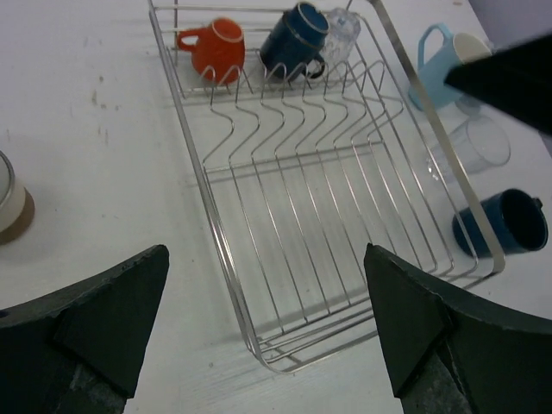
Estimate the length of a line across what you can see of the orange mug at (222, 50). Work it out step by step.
Real size ≈ 7.0 cm
Opposite edges: (191, 62), (244, 43)
Size in pixels = √((244 − 191)² + (62 − 43)²) = 56 px
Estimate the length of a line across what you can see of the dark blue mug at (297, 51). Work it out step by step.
Real size ≈ 8.5 cm
Opposite edges: (280, 78), (318, 20)
Size in pixels = √((318 − 280)² + (78 − 20)²) = 69 px
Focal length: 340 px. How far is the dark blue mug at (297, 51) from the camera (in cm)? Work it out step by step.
Distance = focal length × real size / size in pixels = 340 × 8.5 / 69 = 41.9 cm
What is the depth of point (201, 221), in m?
0.383
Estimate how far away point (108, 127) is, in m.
0.380
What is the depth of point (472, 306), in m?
0.083
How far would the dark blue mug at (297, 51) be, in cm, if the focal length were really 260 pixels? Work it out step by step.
Distance = focal length × real size / size in pixels = 260 × 8.5 / 69 = 32.0 cm
